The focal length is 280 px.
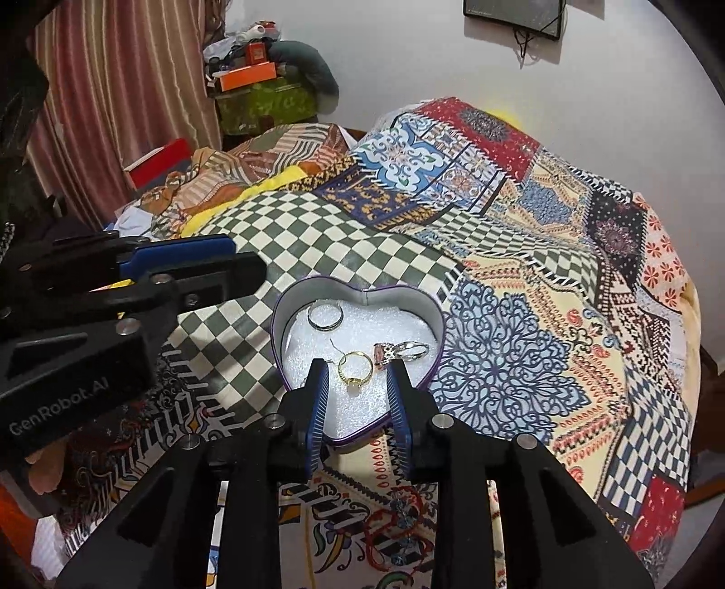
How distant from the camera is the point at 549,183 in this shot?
1.339ft

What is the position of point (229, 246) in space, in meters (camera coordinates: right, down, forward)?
(-0.060, -0.026, 0.125)

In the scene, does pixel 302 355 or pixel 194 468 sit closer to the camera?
pixel 194 468

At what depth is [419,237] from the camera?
0.763ft

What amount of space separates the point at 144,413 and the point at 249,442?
131 mm

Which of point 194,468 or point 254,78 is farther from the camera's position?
point 254,78

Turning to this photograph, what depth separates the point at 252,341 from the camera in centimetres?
18.4

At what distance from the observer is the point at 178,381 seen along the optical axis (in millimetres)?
153

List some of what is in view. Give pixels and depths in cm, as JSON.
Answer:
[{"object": "tin", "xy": [410, 313], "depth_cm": 16.8}]

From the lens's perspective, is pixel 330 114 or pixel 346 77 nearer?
pixel 346 77

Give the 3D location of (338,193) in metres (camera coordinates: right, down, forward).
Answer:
(-0.015, -0.112, 0.282)

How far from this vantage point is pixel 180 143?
832mm

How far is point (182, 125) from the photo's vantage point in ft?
3.886

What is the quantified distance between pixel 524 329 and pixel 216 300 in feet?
0.628

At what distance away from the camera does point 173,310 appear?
7.2 centimetres

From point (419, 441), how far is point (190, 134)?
1846 mm

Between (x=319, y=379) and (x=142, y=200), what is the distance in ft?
2.890

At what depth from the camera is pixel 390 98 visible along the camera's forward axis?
3.758ft
